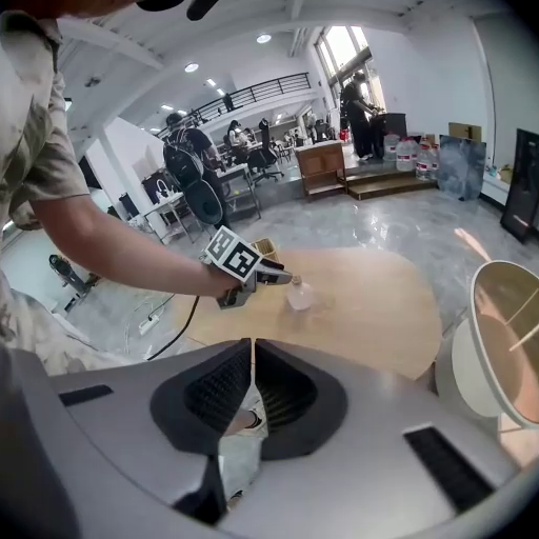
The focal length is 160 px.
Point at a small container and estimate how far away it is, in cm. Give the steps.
Location: (299, 295)
Edges: (286, 293), (313, 293)
Size in pixels = 313 − 286 = 27 px
Real size ≈ 7.9 cm
Distance = focal length × real size / size in pixels = 160 × 7.9 / 27 = 46.8 cm
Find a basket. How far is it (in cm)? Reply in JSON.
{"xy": [264, 245], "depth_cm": 70.0}
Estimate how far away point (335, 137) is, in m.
4.914
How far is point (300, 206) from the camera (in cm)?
225.4
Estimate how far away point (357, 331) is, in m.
0.361
